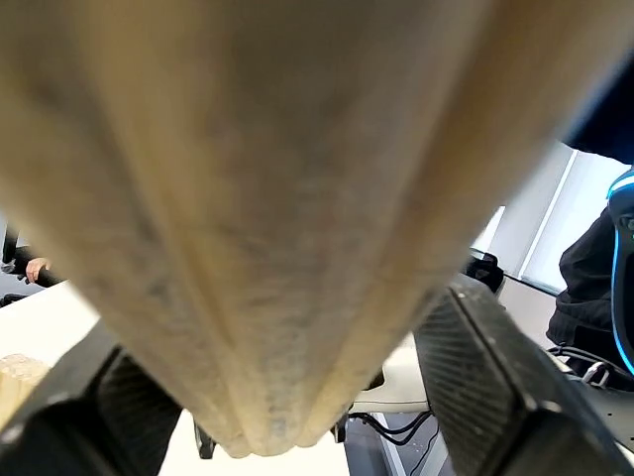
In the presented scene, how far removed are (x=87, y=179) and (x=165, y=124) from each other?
0.49 inches

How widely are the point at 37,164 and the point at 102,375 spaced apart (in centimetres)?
3.6

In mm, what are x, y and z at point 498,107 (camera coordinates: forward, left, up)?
(36, -22, 17)

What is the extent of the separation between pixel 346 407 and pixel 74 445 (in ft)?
0.181

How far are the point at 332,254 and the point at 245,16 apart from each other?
0.029 m

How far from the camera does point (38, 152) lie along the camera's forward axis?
0.117 feet

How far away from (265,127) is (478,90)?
0.084ft

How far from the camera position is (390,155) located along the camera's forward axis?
37 mm

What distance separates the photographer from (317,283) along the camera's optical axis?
0.046 metres

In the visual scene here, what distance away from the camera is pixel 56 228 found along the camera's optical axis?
0.133 ft

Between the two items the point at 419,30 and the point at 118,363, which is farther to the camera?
the point at 118,363

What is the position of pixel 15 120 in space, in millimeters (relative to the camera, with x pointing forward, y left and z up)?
(34, 34, 15)

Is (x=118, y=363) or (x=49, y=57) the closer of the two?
(x=49, y=57)

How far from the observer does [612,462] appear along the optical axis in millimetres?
43

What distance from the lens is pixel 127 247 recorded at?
0.043 m

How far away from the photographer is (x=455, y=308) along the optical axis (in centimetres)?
6.4

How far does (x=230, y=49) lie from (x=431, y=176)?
0.093 feet

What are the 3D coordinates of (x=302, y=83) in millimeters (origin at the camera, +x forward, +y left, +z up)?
(34, 2, 19)

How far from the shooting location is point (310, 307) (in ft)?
0.159

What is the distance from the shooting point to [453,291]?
0.220 feet
